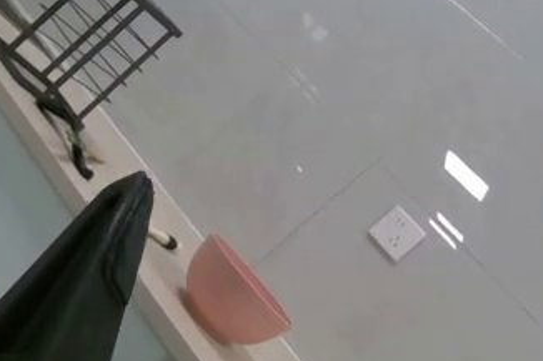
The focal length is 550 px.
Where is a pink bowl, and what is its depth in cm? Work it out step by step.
Position in the image: (232, 303)
Endpoints: (191, 261), (267, 338)
Size in the image = sqrt((267 - 191)^2 + (338 - 261)^2) = 108 px
Actual size: about 11.9 cm
Depth = focal length * actual size / size in the image = 550 * 11.9 / 108 = 60.6 cm
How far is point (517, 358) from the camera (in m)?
1.001
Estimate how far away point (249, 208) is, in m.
1.186
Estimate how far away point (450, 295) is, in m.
1.055
